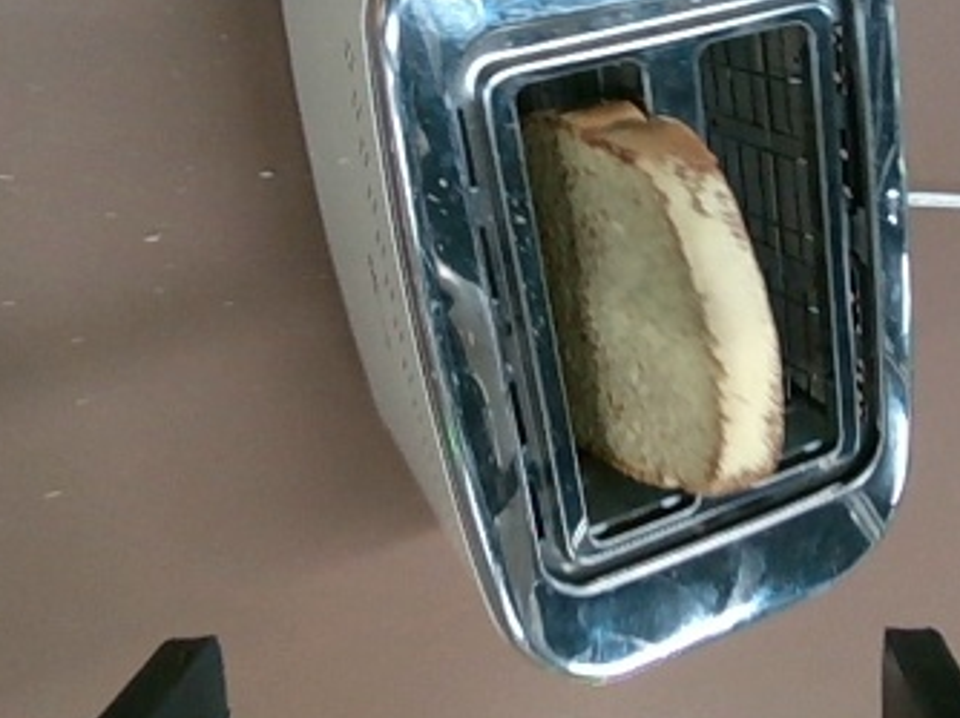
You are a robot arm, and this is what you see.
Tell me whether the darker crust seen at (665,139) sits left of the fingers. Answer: No
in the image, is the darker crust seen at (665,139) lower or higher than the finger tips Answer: Higher
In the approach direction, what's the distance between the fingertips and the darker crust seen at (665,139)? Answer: Roughly 12.2 cm
